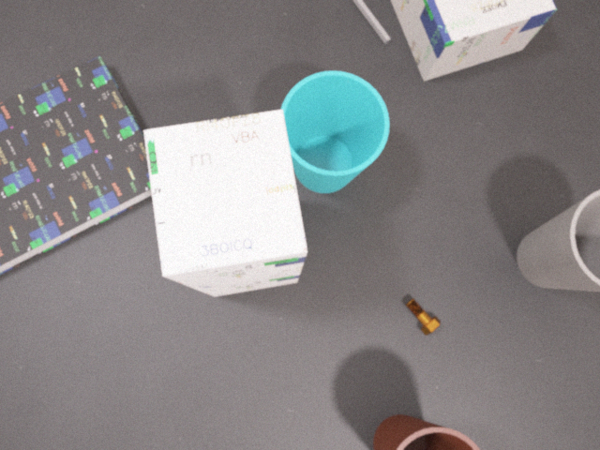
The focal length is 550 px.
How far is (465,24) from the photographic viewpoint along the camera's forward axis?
0.439 m

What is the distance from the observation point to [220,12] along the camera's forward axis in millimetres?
509

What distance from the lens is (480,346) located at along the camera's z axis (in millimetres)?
462

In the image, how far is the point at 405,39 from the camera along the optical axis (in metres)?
0.510

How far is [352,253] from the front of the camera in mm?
473

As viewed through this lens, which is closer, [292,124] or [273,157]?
[273,157]

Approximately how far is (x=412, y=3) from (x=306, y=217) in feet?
0.679

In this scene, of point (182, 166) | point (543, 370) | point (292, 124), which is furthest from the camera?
point (543, 370)

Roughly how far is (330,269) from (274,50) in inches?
8.20

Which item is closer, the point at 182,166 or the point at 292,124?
the point at 182,166

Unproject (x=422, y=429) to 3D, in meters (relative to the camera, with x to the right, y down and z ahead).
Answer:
(0.076, 0.128, 0.341)

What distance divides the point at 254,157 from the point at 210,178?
2.4cm

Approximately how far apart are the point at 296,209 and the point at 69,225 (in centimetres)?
25.8

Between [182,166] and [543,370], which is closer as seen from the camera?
[182,166]

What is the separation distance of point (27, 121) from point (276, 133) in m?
0.289

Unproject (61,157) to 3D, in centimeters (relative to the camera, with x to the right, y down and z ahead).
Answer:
(-19.9, -5.7, 45.9)

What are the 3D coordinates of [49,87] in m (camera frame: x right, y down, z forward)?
(-0.214, -0.117, 0.469)

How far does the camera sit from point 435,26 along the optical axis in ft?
1.451

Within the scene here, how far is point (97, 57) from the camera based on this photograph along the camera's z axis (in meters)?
0.476

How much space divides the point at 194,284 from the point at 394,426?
0.186m

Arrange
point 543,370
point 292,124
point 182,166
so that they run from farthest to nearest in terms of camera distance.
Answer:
1. point 543,370
2. point 292,124
3. point 182,166

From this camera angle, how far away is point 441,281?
47.0cm

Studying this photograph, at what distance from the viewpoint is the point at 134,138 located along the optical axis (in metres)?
0.463
